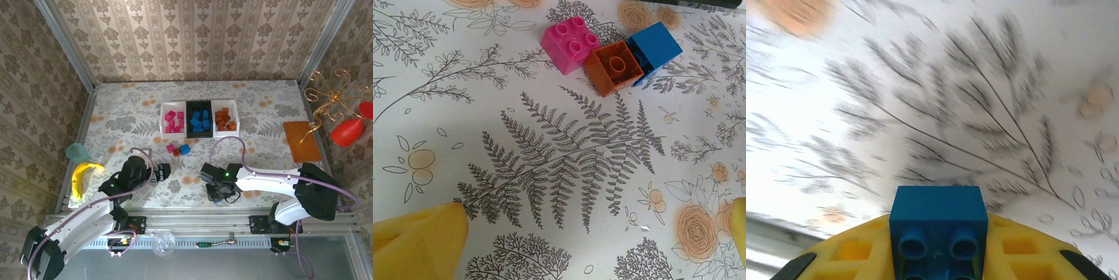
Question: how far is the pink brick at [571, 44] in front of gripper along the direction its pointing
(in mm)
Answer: 119 millimetres

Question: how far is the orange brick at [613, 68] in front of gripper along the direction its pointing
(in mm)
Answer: 120 millimetres

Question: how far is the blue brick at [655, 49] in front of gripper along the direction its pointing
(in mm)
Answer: 138 millimetres

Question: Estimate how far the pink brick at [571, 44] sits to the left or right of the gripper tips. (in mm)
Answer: 17 millimetres to the left

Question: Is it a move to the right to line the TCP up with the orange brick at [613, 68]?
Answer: yes

